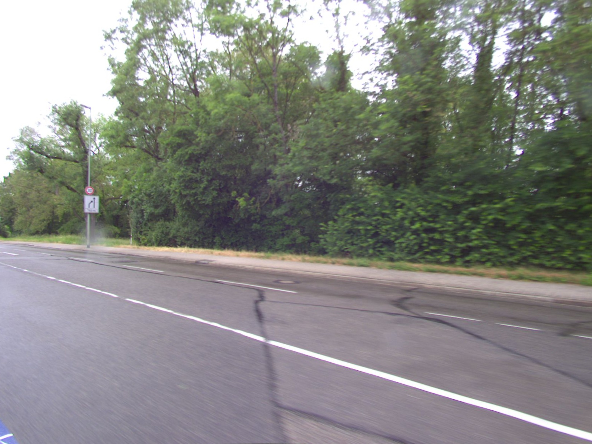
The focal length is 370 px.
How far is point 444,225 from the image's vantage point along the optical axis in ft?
42.5

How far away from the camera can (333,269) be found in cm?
1336

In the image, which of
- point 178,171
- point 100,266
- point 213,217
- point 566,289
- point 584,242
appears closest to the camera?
point 566,289

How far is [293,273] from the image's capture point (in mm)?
12861

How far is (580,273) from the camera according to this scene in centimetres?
1106

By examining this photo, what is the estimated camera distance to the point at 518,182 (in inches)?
475

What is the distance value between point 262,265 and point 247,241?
9.51 metres

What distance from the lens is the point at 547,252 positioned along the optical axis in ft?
38.4

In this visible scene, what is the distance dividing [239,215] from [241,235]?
199 centimetres

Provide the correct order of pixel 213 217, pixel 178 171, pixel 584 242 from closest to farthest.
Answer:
pixel 584 242
pixel 178 171
pixel 213 217

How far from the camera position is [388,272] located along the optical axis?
40.9ft

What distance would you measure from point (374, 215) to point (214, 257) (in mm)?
8319

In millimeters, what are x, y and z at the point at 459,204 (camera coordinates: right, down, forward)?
(5519, -590, 13026)

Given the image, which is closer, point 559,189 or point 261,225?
point 559,189

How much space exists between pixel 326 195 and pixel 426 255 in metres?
6.57

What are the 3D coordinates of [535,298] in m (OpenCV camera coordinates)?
(5.20, 1.62, 8.51)

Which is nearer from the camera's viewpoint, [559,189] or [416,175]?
[559,189]

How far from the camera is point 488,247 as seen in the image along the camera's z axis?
12.4m

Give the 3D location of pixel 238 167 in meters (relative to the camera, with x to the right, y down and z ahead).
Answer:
(-3.69, -3.35, 23.04)

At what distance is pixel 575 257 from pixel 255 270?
32.5ft

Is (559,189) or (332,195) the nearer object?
(559,189)

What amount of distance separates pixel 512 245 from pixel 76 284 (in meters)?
12.9

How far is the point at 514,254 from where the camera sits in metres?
12.1
